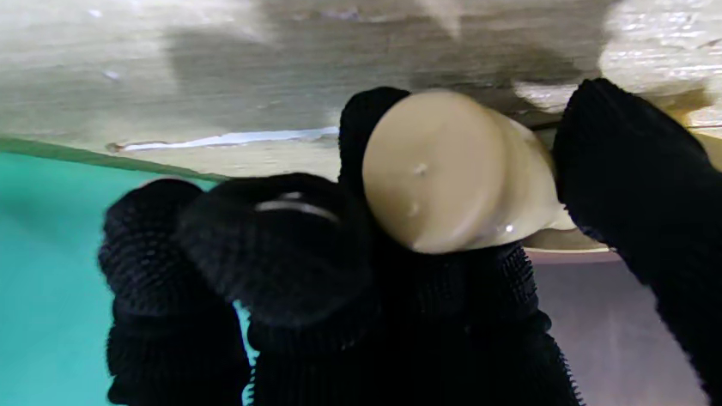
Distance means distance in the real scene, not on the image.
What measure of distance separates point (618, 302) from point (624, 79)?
445mm

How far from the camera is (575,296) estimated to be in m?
0.47

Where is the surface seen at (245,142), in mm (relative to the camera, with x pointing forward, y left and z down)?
(121, 29, -16)

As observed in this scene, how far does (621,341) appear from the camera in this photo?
455 millimetres

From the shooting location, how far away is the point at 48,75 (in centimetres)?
8.1

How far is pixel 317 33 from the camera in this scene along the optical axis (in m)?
0.07

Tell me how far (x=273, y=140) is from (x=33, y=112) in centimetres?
4.9

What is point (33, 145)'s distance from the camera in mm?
118

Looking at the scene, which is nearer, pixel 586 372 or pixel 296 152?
pixel 296 152

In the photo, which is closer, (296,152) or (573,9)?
(573,9)

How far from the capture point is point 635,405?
0.45m

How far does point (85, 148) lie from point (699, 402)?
1.806 ft

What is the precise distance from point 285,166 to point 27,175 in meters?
0.06

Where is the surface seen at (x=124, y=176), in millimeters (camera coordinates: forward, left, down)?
(138, 67, -8)

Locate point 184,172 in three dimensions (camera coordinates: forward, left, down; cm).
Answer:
(14.9, 5.4, -1.0)

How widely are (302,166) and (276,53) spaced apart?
0.07m

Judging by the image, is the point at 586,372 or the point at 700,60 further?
the point at 586,372

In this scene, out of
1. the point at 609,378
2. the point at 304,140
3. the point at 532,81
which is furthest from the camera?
the point at 609,378

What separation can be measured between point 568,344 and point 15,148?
0.47 metres

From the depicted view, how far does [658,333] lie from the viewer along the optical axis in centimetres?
45.1

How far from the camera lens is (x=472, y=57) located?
0.255ft

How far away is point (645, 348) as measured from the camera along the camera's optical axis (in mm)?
451

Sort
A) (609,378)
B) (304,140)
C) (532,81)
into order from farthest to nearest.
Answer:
1. (609,378)
2. (304,140)
3. (532,81)
